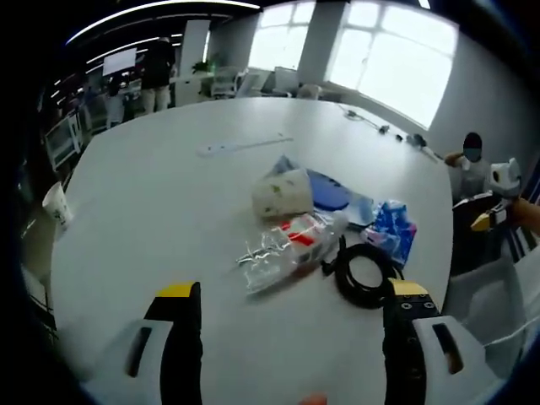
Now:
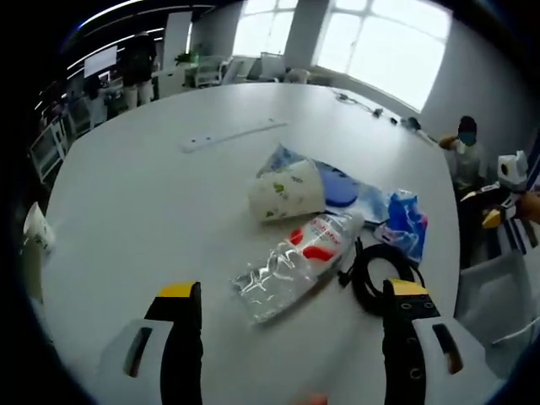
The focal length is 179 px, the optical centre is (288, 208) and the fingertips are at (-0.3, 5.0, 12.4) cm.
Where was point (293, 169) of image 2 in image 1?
[288, 174]
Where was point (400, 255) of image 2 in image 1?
[383, 255]
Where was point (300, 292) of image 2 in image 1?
[285, 270]
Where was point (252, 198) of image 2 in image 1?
[254, 196]
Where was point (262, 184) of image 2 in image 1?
[263, 185]
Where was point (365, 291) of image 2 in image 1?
[346, 281]
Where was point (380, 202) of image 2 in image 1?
[368, 208]
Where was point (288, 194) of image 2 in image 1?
[283, 194]
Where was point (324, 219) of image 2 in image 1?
[310, 215]
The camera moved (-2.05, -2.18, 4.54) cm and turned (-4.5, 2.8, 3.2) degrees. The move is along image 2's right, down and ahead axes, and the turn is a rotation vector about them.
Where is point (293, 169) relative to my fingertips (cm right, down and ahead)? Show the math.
Match in image 1: (288, 174)
Lens distortion: small
Corrected for the turn = (288, 174) rotated by (4.5, -2.8, -3.2) degrees = (277, 159)
Shift in x = 277 - 293 = -16 px
Pixels from centre = 277 - 288 = -11 px
Depth = (focal length · move right - pixels from centre · move ahead) / shift = (179 · (-2.05) - (-11) · 4.54) / (-16) = (-366.95 - (-49.94)) / (-16) = -317.01 / (-16) = 19.8 cm
Right of the camera = (x - centre x) · depth / focal length = (293 - 288) · 19.8 / 179 = 0.6 cm
Down from the camera = (y - centre y) · depth / focal length = (169 - 208) · 19.8 / 179 = -4.3 cm
Offset = (right, down, depth) - fingertips = (0.6, -4.3, 19.8) - (-0.3, 5.0, 12.4) = (0.9, -9.3, 7.4) cm
Would the fingertips close on that exact spot? no
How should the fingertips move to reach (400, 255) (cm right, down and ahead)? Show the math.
Match in image 1: (383, 255)
Lens distortion: too large to triangulate
Depth by eye ≈ 21.9 cm
Right of the camera ≈ 16.4 cm
Down from the camera ≈ 6.9 cm
Offset = (right, down, depth) - fingertips = (16.4, 6.9, 21.9) - (-0.3, 5.0, 12.4) = (16.7, 1.9, 9.5) cm
Would the fingertips close on that exact spot? no
